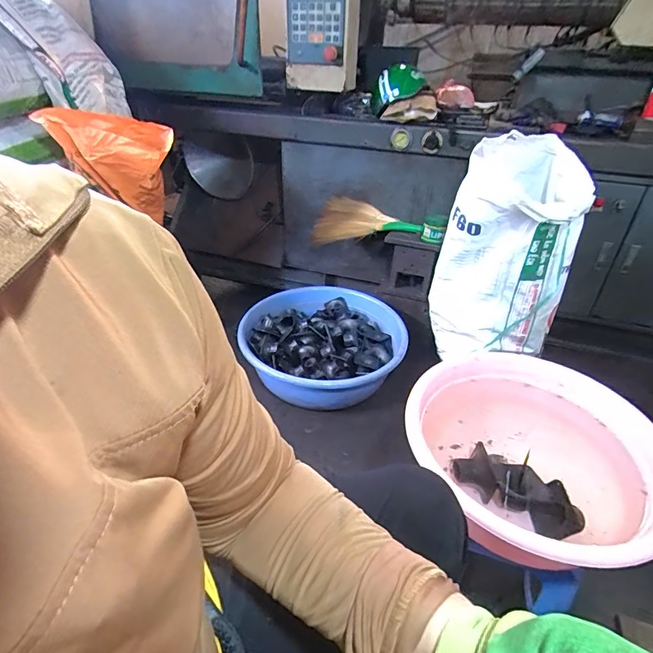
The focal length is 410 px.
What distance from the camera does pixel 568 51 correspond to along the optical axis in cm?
149.6

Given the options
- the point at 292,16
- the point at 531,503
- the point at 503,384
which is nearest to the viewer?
the point at 531,503

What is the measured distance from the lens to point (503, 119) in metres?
1.61

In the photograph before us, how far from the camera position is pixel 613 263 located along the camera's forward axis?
5.427 ft

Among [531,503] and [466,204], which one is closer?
[531,503]

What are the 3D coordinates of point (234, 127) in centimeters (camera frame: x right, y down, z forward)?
(-39.6, -85.5, 177.0)

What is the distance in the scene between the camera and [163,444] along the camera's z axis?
188 mm

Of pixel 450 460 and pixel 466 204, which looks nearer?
pixel 450 460

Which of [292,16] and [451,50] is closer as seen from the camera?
[292,16]

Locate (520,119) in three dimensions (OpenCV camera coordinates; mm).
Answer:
(706, -752, 1494)

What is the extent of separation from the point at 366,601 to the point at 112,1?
214.6 cm

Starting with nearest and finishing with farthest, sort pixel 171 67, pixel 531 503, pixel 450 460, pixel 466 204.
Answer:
pixel 531 503 < pixel 450 460 < pixel 466 204 < pixel 171 67

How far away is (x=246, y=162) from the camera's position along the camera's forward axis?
6.794 feet

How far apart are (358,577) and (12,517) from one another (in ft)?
0.66

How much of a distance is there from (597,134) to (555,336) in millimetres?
836

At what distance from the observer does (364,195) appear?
169.5cm

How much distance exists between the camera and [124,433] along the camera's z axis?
175mm

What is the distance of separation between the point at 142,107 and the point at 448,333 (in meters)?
1.72

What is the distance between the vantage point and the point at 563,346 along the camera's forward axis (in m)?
1.85

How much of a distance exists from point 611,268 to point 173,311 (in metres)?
1.92

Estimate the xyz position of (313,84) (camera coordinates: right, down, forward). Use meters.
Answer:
(-0.041, -0.794, 1.349)

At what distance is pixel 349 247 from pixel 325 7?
2.744 feet

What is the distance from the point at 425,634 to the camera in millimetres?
228
